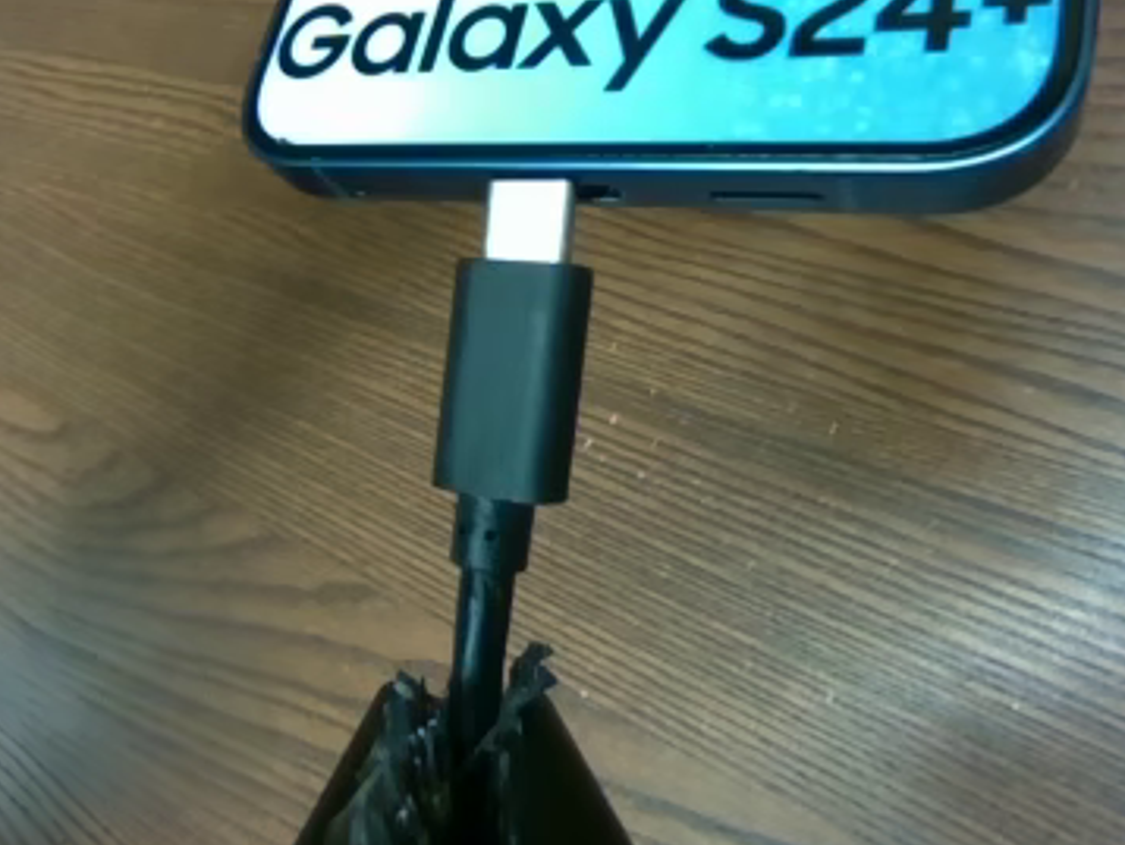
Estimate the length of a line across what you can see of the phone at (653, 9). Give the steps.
Physical span: about 7.4 cm
Edges: (281, 9), (1095, 9)
Span in pixels = 1095 - 281 = 814 px
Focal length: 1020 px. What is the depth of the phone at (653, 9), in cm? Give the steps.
Depth = focal length * physical span / span in pixels = 1020 * 7.4 / 814 = 9.3 cm
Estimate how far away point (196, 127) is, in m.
0.452
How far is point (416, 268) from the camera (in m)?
0.366
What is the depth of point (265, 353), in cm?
39.2
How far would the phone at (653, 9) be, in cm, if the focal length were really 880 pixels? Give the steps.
Depth = focal length * physical span / span in pixels = 880 * 7.4 / 814 = 8.0 cm
